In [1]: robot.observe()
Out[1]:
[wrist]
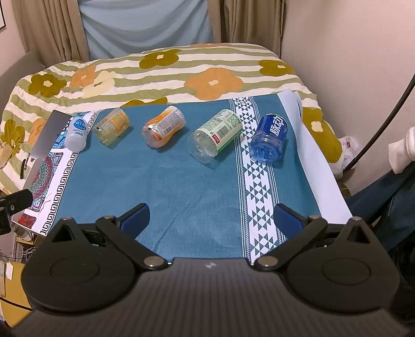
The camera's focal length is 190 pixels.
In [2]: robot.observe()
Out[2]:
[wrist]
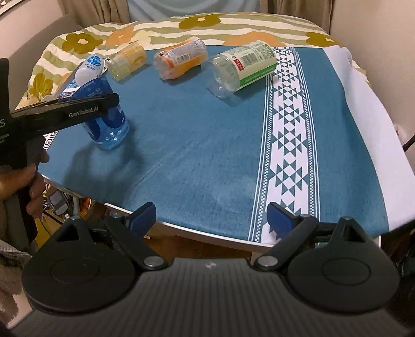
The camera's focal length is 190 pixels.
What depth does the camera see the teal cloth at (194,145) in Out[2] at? Approximately 230 millimetres
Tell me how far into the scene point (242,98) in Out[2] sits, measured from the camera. Approximately 260 millimetres
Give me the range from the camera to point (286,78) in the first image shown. Approximately 798 millimetres
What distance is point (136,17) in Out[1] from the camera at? Approximately 1141 millimetres
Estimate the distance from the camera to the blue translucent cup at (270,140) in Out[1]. Approximately 315 millimetres
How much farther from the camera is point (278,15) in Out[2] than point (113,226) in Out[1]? 812 millimetres
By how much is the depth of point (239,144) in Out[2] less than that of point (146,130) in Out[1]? 146 millimetres
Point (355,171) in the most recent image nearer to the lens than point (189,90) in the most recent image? Yes
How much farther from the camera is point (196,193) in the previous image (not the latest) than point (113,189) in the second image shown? 123 millimetres
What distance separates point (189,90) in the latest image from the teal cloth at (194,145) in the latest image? Approximately 109 millimetres
